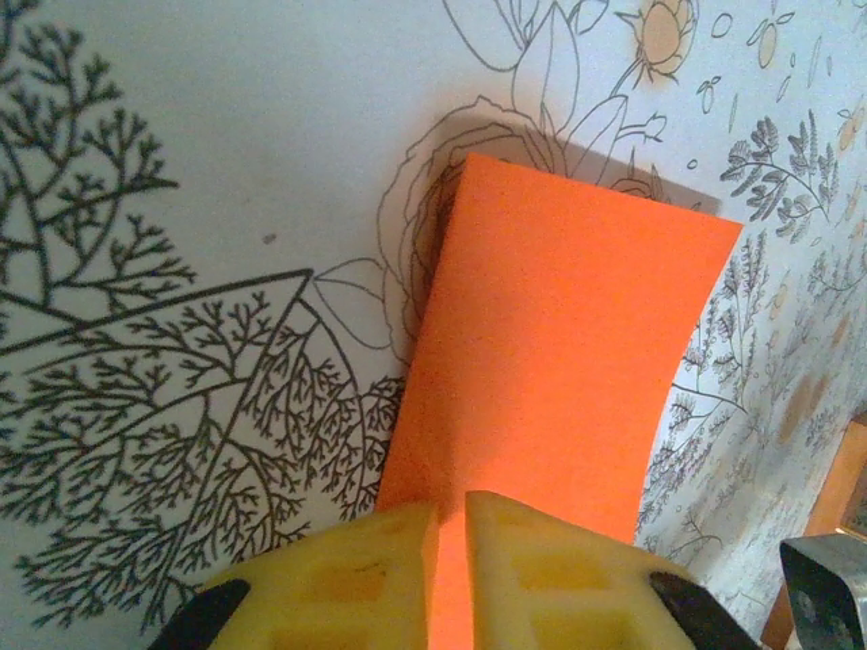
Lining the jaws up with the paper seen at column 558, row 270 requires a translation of two centimetres to the right and four centimetres up.
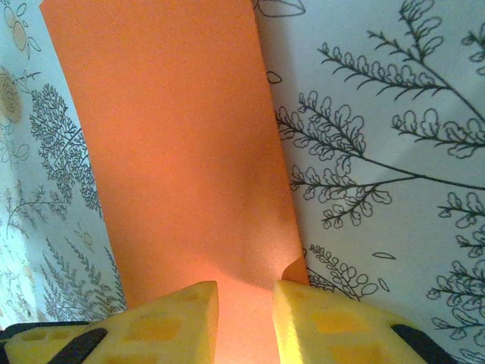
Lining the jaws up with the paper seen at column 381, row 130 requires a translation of three centimetres to the right and five centimetres up.
